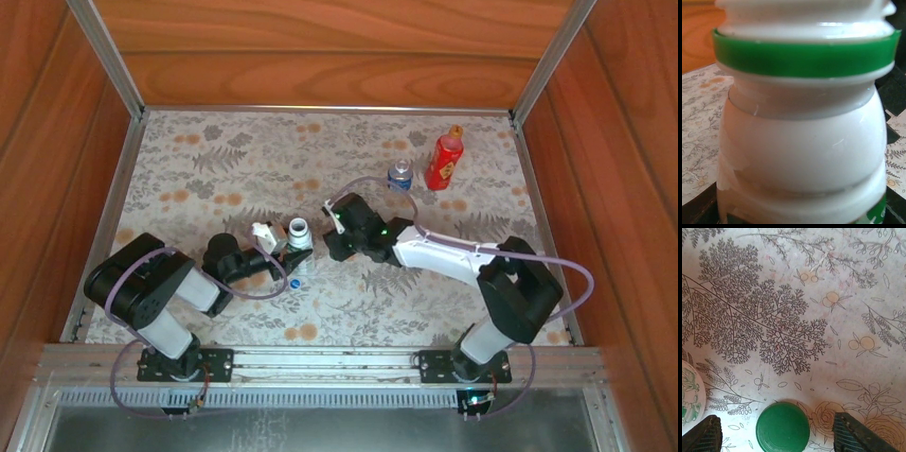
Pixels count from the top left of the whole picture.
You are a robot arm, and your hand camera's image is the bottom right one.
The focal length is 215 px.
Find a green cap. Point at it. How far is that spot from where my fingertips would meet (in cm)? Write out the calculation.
Where the fingertips would meet: at (777, 424), depth ≈ 9.6 cm
Green cap: at (782, 429), depth ≈ 15.8 cm
Forward = object depth - fingertip depth = 15.8 - 9.6 = 6.2 cm
Right of the fingertips ≈ 0.5 cm
Down from the fingertips ≈ 2.5 cm
Total distance = √(forward² + right² + down²) = √(6.2² + 0.5² + 2.5²) = 6.7 cm
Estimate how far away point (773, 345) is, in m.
0.176
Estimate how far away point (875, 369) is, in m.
0.167
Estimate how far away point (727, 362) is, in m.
0.176
